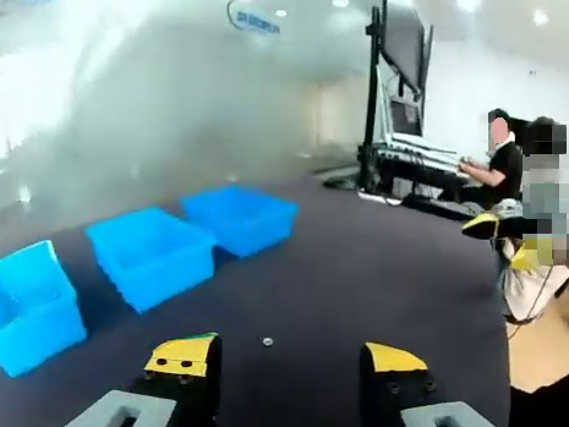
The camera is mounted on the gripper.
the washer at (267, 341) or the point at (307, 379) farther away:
washer at (267, 341)
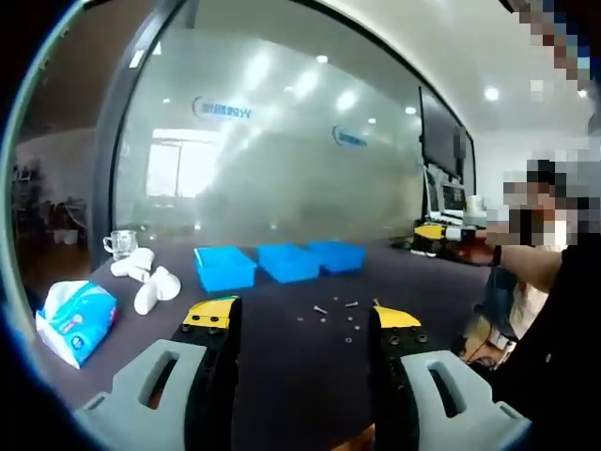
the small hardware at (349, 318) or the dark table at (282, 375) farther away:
small hardware
